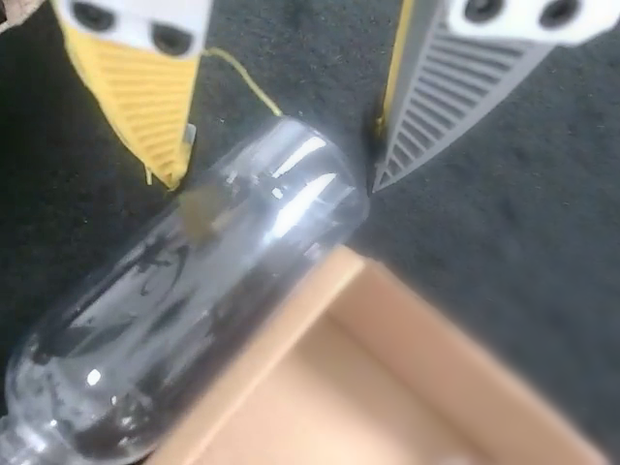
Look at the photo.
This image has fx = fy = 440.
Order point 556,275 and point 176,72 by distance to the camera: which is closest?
Point 176,72.
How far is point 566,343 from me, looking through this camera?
Around 174 millimeters.
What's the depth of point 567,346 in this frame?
Around 174 millimeters.
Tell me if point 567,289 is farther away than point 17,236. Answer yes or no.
Yes.
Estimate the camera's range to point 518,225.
Around 183 millimeters.
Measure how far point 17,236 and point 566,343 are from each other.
Around 198 millimeters.
